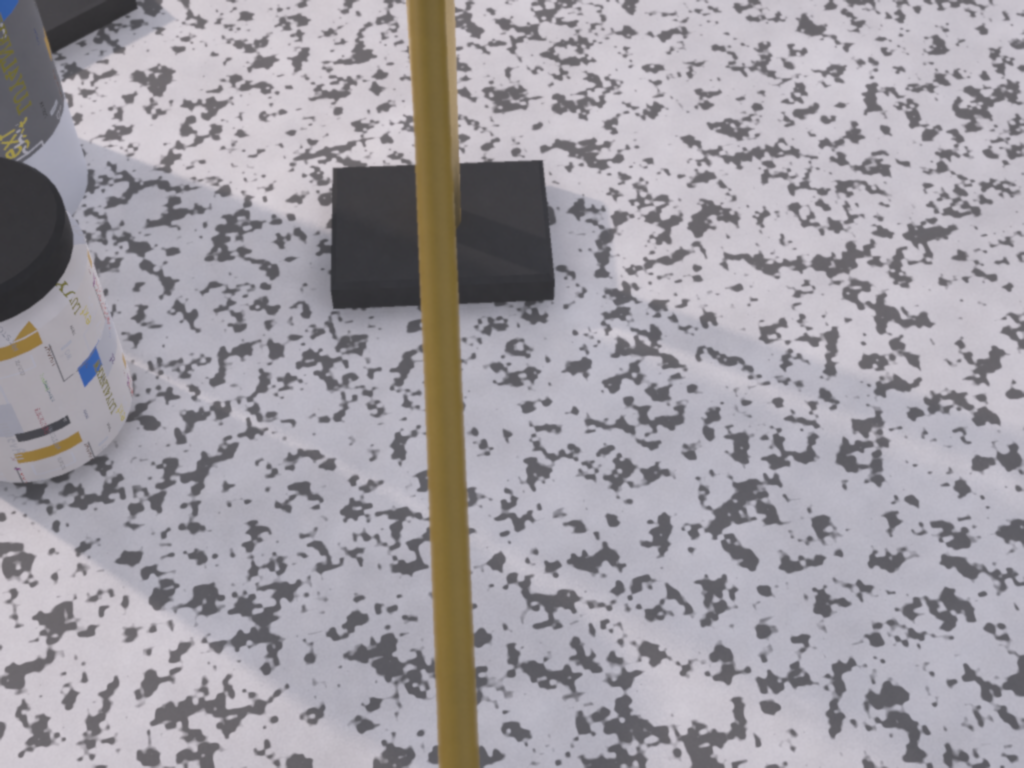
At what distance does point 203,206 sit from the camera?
58.1 cm

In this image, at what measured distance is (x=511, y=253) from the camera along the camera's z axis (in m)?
0.55

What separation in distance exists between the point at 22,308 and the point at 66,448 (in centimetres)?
6.8

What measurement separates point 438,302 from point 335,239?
313 millimetres

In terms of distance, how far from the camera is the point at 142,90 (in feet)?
2.03

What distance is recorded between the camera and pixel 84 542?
0.49 metres

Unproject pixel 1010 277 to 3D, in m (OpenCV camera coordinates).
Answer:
(0.189, -0.040, 0.563)

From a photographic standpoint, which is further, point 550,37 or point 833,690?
point 550,37

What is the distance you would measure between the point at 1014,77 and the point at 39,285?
0.41 metres

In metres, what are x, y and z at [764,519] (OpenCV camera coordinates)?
(0.085, 0.046, 0.499)

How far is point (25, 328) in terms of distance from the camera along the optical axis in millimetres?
444

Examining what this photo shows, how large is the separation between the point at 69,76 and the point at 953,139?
0.37 meters

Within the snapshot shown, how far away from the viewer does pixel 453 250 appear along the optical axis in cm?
24.9

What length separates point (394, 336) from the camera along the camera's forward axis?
0.54 meters

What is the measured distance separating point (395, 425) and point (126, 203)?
0.15 metres

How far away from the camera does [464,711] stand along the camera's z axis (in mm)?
229

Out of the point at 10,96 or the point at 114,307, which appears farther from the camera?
the point at 114,307

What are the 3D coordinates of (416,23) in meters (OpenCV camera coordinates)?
(-0.016, -0.062, 0.254)

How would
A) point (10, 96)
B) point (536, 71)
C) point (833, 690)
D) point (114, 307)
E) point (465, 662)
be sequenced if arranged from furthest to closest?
1. point (536, 71)
2. point (114, 307)
3. point (10, 96)
4. point (833, 690)
5. point (465, 662)

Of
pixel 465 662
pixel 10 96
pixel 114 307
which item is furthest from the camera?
pixel 114 307

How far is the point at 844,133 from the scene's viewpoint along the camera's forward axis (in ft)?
1.99

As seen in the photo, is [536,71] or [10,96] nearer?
[10,96]

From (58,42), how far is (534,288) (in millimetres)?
244
